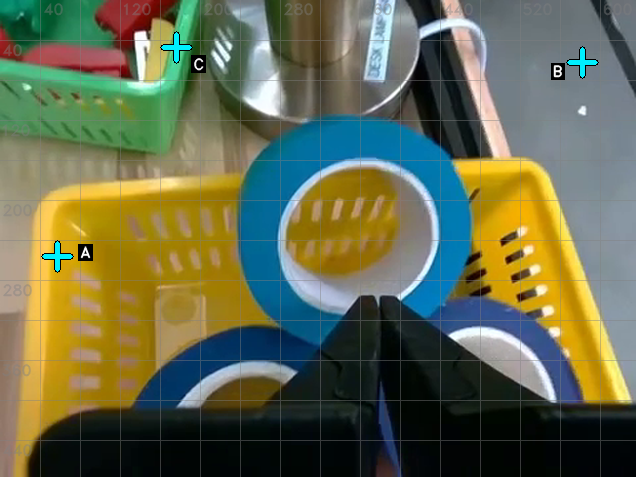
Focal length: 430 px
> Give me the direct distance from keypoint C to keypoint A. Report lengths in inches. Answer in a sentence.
Measured in 3D, the distance from keypoint C to keypoint A is 2.9 inches.
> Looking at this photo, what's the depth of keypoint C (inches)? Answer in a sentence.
From where the picture was taken, keypoint C is about 5.5 inches away.
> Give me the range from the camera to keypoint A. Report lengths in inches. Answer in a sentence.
Seen from the camera, keypoint A lies at a depth of 4.5 inches.
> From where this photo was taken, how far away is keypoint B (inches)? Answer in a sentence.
The z-distance from the camera to keypoint B is 59.8 inches.
